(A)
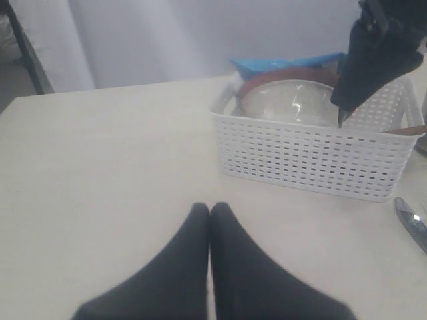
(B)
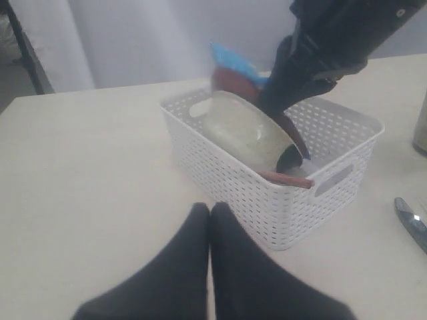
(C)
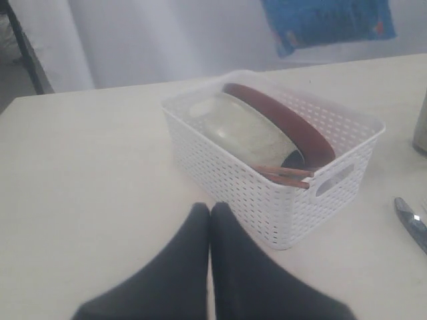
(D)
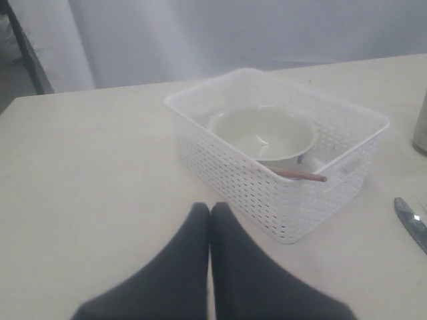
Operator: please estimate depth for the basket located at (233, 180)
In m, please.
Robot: 0.335 meters
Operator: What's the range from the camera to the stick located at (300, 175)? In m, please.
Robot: 0.269 meters
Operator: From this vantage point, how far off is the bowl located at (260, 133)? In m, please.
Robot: 0.472 meters
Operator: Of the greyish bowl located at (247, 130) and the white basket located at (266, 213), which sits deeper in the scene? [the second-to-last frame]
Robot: the greyish bowl
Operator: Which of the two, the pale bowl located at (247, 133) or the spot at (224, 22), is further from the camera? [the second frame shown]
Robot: the spot at (224, 22)
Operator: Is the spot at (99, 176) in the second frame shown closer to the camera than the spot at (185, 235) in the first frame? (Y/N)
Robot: N
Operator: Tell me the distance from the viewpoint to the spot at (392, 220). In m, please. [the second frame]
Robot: 0.338 meters
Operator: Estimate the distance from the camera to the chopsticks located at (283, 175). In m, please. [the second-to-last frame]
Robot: 0.281 meters
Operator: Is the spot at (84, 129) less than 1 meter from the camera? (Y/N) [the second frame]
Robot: Y
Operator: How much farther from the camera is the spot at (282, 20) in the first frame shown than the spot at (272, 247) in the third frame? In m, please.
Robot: 0.581 meters
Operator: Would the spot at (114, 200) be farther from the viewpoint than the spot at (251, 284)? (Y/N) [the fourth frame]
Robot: Y
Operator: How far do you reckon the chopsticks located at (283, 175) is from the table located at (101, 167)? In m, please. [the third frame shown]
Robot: 0.273 meters
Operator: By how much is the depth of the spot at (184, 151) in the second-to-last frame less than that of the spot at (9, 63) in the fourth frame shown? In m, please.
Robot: 0.587 meters
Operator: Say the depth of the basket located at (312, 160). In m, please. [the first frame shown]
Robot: 0.356 meters
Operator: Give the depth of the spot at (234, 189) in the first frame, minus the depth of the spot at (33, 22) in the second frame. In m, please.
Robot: -0.409 meters
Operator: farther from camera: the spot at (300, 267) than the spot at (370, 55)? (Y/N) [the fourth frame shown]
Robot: N
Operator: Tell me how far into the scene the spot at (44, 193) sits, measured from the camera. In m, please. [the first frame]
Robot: 0.417 meters
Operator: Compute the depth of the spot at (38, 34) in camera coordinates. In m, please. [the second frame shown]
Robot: 0.819 meters
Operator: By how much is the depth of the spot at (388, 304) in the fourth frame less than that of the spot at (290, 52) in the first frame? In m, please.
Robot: 0.689 meters
